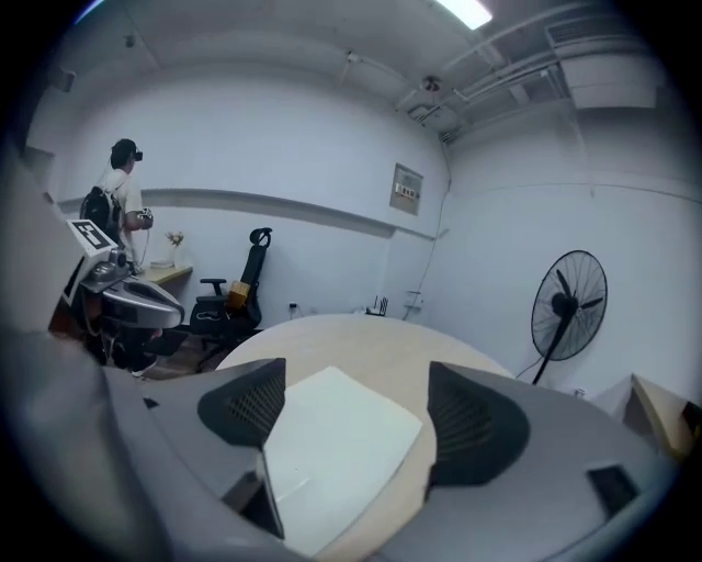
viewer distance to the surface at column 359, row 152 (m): 1.5
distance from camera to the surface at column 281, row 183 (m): 1.4
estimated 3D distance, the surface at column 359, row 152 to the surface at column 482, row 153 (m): 1.6
